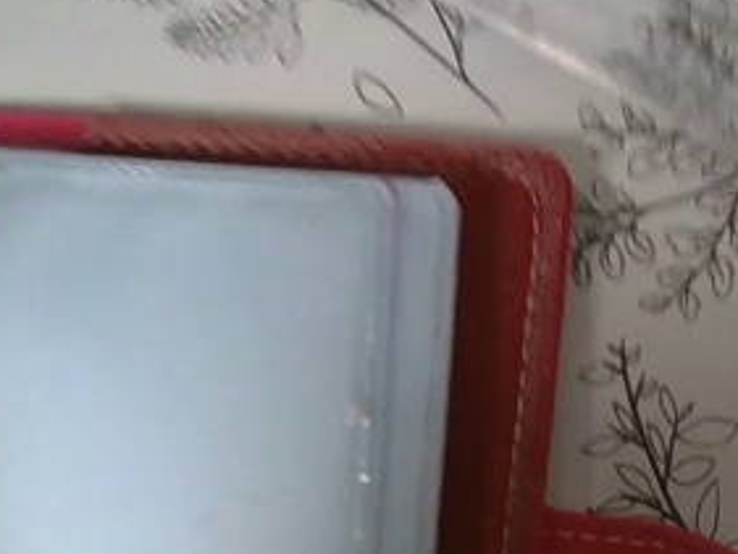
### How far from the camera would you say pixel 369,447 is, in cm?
12.3 centimeters

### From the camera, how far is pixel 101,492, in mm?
122 millimeters

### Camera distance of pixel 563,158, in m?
0.118 meters

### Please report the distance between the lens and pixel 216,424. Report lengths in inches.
4.9 inches

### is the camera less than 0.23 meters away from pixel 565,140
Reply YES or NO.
YES

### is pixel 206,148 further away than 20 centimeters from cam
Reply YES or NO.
NO

